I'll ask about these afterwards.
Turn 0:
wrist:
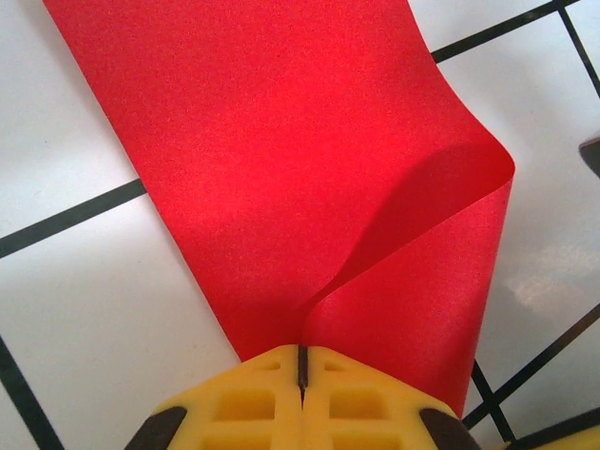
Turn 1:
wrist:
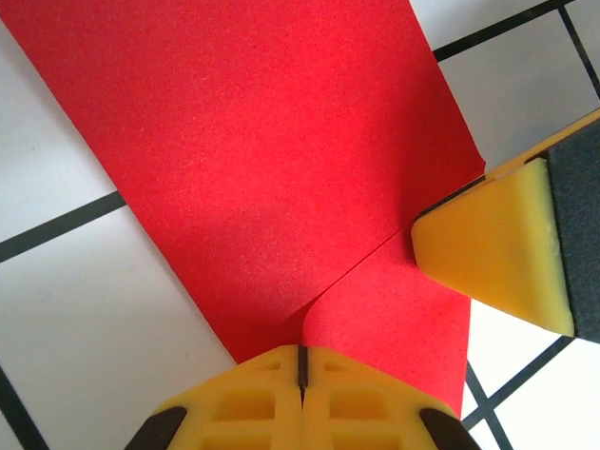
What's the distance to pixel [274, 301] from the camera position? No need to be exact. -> The estimated depth of pixel [274, 301] from the camera is 4 inches.
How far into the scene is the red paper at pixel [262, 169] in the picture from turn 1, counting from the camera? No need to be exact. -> The camera sees the red paper at pixel [262, 169] in the picture from turn 1 at a depth of 4 inches.
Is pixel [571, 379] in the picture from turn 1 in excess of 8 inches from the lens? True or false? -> false
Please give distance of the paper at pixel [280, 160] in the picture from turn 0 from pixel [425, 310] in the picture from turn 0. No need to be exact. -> Pixel [425, 310] in the picture from turn 0 lies at a distance from the paper at pixel [280, 160] in the picture from turn 0 of about 2 inches.
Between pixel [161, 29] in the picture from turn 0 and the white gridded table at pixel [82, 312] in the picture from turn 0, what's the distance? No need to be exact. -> The segment joining pixel [161, 29] in the picture from turn 0 and the white gridded table at pixel [82, 312] in the picture from turn 0 has a length of 3 inches.
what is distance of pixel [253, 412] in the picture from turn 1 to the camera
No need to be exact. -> Looking through the camera, pixel [253, 412] in the picture from turn 1 is about 3 inches away.
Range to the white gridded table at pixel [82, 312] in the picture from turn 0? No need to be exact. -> The camera is separated from the white gridded table at pixel [82, 312] in the picture from turn 0 by 3 inches.
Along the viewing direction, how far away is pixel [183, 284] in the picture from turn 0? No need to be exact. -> Pixel [183, 284] in the picture from turn 0 sits 4 inches from the camera.
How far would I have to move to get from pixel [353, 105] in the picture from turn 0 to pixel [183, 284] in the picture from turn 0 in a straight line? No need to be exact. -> Taking depth into account, pixel [353, 105] in the picture from turn 0 and pixel [183, 284] in the picture from turn 0 are 3 inches apart.
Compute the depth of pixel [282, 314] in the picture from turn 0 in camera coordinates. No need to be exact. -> From where the picture was taken, pixel [282, 314] in the picture from turn 0 is about 4 inches away.
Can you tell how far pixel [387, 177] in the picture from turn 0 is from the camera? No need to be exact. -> The camera depth at pixel [387, 177] in the picture from turn 0 is 4 inches.
